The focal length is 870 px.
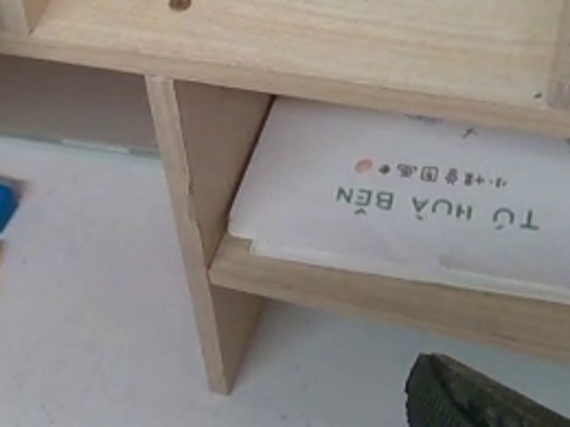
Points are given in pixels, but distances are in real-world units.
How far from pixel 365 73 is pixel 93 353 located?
0.955ft

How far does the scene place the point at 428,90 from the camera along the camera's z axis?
0.914 feet

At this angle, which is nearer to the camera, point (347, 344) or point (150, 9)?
point (150, 9)

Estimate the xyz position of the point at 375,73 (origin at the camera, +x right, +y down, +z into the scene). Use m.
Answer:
(0.027, -0.044, 0.284)

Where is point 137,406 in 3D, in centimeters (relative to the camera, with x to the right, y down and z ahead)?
(-8.4, 11.0, 48.3)

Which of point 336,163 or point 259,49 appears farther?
point 336,163

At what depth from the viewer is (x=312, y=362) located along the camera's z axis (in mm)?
499

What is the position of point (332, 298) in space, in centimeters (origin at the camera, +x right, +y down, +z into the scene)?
(1.9, 3.7, 38.4)

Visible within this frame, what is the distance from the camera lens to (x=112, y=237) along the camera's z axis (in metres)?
0.561

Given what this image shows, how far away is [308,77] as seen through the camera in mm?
287

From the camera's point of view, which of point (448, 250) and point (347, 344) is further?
point (347, 344)

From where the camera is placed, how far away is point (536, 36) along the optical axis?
0.290 metres

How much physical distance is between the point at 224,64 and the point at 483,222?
14.8cm

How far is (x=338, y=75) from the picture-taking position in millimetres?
284

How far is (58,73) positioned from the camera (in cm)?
64.2

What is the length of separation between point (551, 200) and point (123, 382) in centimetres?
25.2

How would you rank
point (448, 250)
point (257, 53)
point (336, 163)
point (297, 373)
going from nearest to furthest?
point (257, 53) → point (448, 250) → point (336, 163) → point (297, 373)

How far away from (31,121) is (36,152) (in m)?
0.023

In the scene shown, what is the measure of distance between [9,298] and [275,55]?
1.026 ft

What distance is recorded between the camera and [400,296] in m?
0.380

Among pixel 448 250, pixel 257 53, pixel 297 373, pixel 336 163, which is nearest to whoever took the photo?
pixel 257 53

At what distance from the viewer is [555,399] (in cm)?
48.3

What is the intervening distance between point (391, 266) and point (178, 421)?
170 millimetres
